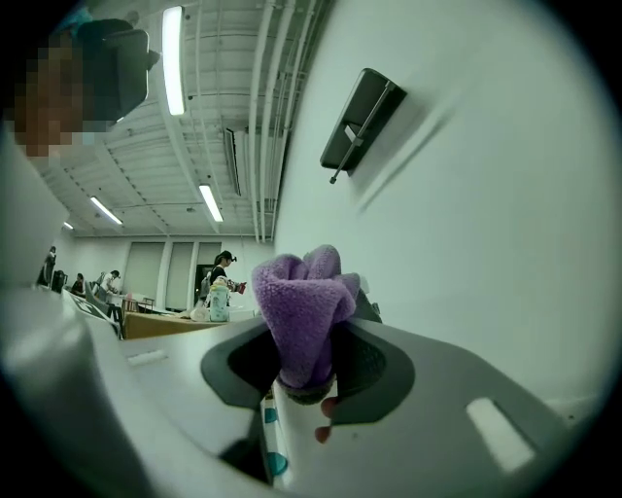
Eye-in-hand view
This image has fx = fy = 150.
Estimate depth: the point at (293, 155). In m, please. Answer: 1.47 m
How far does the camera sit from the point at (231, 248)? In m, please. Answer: 3.94 m
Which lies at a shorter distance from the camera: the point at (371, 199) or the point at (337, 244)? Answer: the point at (371, 199)
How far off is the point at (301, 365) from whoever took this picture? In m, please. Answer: 0.08 m
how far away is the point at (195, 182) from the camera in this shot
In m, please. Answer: 2.20 m
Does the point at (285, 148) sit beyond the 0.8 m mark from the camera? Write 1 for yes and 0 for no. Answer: 1
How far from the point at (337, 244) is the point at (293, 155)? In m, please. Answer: 1.38 m
